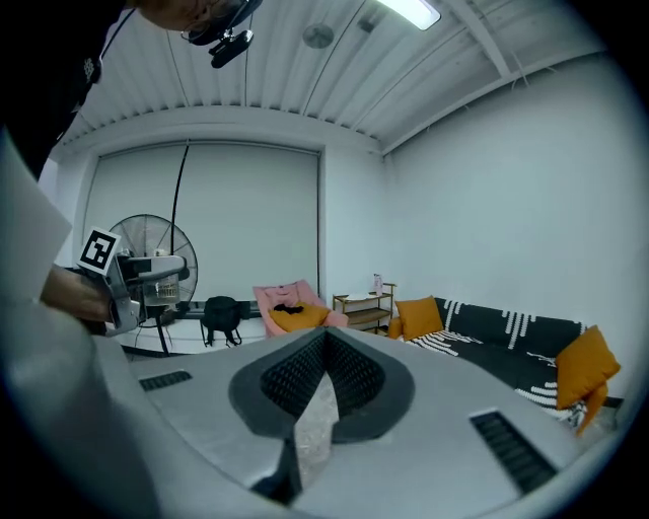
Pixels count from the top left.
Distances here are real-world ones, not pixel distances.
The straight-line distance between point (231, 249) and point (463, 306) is nine feet.
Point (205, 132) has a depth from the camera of four feet.
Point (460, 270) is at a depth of four feet.
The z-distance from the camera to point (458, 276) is four feet.
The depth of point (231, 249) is five feet.
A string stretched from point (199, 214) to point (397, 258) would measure nine feet.
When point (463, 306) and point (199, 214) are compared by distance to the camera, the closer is point (463, 306).
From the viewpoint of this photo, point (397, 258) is seven feet away.
